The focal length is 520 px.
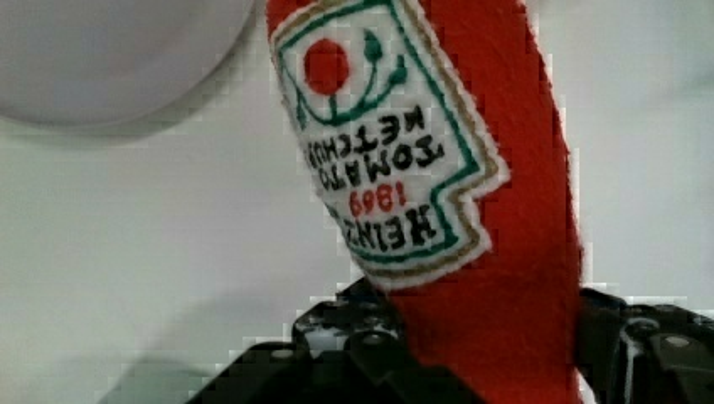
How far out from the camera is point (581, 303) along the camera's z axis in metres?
0.14

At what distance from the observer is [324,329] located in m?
0.12

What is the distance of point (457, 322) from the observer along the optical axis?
132 mm

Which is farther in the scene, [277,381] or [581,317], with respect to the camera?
[581,317]

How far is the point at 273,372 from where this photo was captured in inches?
3.84

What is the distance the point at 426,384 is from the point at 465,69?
0.07m

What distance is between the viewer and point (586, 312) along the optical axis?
13.8cm

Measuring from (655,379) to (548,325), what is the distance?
3.0 cm

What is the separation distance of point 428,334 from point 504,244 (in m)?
0.03

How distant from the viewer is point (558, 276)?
0.13 metres

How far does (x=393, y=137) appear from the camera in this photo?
0.12 metres

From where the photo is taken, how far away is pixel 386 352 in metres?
0.11

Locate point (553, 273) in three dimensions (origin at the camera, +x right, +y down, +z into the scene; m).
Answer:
(0.047, 0.019, 0.129)

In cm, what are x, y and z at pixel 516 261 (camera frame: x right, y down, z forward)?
(3.7, 1.6, 12.6)

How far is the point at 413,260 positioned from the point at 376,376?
0.04 meters

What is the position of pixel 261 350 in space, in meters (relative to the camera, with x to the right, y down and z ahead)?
(-0.021, 0.032, 0.107)

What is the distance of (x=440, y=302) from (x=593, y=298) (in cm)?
4.4

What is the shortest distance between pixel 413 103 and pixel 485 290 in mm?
49

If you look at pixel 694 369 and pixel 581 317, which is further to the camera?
pixel 581 317

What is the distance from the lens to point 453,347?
0.441 ft
